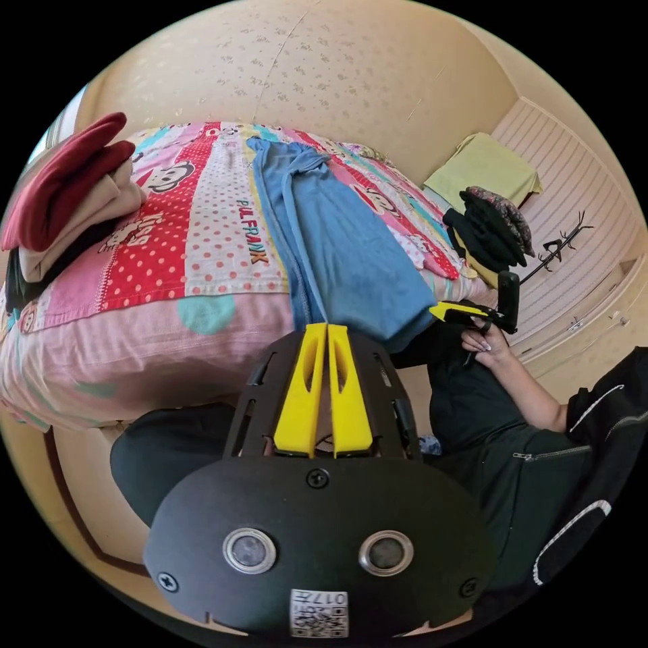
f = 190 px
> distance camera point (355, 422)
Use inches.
2.7 inches from the camera.
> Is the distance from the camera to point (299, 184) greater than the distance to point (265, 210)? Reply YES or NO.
YES
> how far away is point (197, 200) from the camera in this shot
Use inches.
It's about 11.7 inches away.
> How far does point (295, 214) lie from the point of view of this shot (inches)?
Around 13.7 inches.
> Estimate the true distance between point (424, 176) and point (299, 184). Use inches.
~112.4 inches
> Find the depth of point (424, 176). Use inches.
Looks like 80.4 inches.
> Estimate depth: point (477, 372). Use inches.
Its depth is about 17.6 inches.
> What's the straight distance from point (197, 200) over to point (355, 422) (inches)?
Best guess: 19.3 inches.
